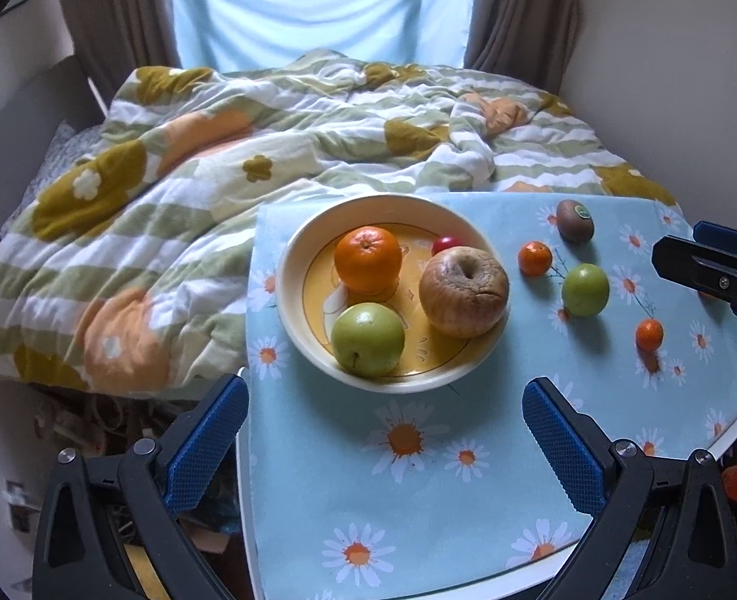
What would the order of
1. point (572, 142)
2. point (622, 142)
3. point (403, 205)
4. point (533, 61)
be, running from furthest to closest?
1. point (533, 61)
2. point (622, 142)
3. point (572, 142)
4. point (403, 205)

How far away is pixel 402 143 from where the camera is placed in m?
0.687

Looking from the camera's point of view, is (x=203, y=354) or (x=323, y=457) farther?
(x=203, y=354)

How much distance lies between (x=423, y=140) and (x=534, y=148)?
36.2 cm

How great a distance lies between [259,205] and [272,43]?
1025mm

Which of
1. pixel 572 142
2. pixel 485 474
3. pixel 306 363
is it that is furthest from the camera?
pixel 572 142

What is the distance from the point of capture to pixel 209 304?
47.9 cm

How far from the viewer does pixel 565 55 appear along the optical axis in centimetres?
93.8

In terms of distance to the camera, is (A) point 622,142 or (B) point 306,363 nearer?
(B) point 306,363

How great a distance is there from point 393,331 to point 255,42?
1.481m

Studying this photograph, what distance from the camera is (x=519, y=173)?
0.693m

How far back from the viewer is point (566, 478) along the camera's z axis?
0.230ft

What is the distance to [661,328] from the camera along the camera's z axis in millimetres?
247

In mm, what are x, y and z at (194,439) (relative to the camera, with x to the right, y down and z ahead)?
(-48, 38, 74)

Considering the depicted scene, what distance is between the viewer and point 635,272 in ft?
1.056

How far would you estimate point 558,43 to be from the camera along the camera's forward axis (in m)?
0.904

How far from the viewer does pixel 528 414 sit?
0.099 meters

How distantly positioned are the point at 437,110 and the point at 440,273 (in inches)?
31.35

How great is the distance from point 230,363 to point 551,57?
5.380ft

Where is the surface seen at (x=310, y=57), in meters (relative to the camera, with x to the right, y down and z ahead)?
(-0.234, -0.912, 0.976)

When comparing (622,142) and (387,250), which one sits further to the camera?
(622,142)

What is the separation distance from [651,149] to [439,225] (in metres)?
1.052

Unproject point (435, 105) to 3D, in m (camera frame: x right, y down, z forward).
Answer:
(0.193, -0.574, 0.834)
